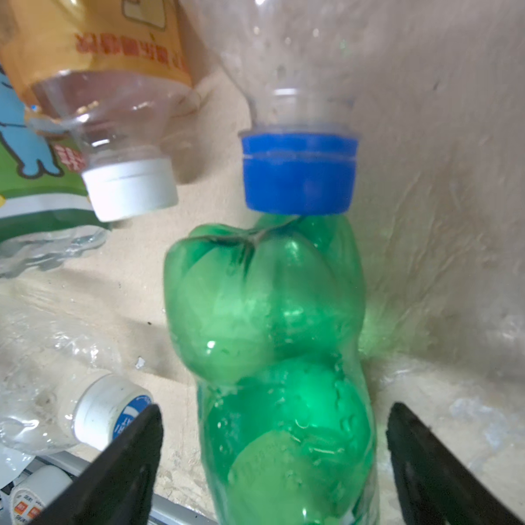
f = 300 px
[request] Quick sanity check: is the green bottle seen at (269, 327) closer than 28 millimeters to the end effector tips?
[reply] No.
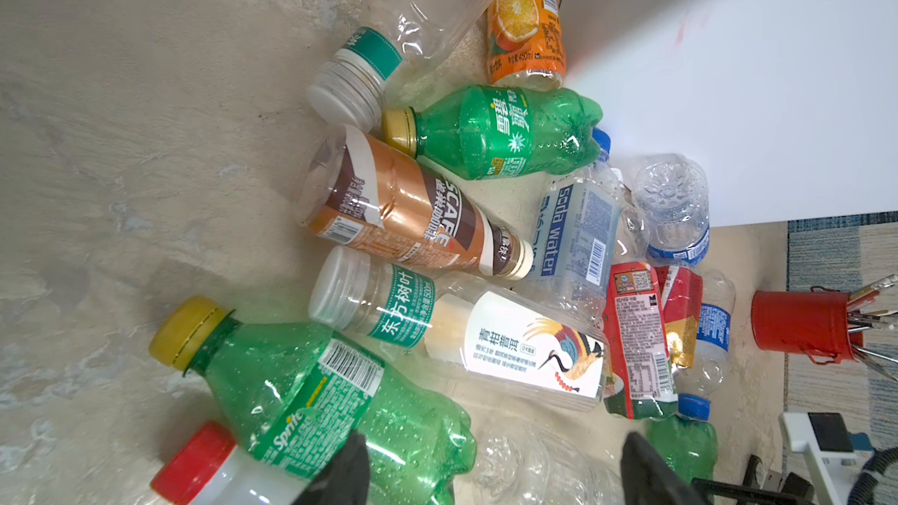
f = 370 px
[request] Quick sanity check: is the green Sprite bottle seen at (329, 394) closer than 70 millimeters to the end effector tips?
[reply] No.
